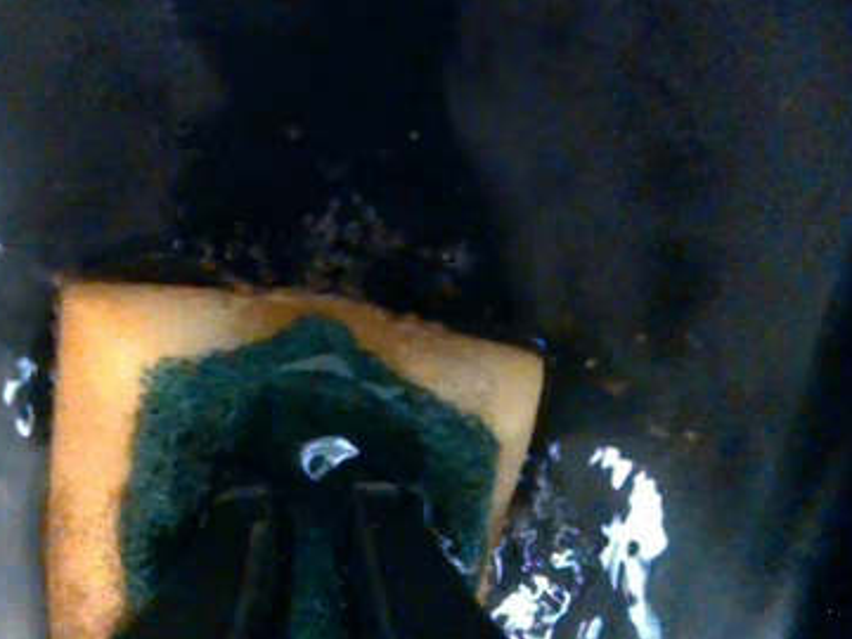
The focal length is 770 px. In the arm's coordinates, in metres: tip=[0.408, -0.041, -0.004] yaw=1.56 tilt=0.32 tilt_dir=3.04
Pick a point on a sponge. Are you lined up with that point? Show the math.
Sponge: pixel (110, 448)
Spot straight below the gripper: (309, 507)
Gap right in the picture ≈ -0.022 m
Gap up in the picture ≈ 0.012 m
Picture right, in the arm's axes = (cos(yaw), sin(yaw)) = (cos(1.56), sin(1.56)) = (0.011, 1.000)
Picture up, in the arm's axes = (-sin(yaw), cos(yaw)) = (-1.000, 0.011)
Move = gap right × picture right + gap up × picture up = -0.022 × (0.011, 1.000) + 0.012 × (-1.000, 0.011) = (-0.012, -0.022) m
Target = tip + move = (0.408, -0.041) + (-0.012, -0.022) = (0.396, -0.063) m
Distance to move = √((-0.012)² + (-0.022)²) = 0.025 m
Lined up (within 0.02 m)? 0.025 ≥ 0.02, so no
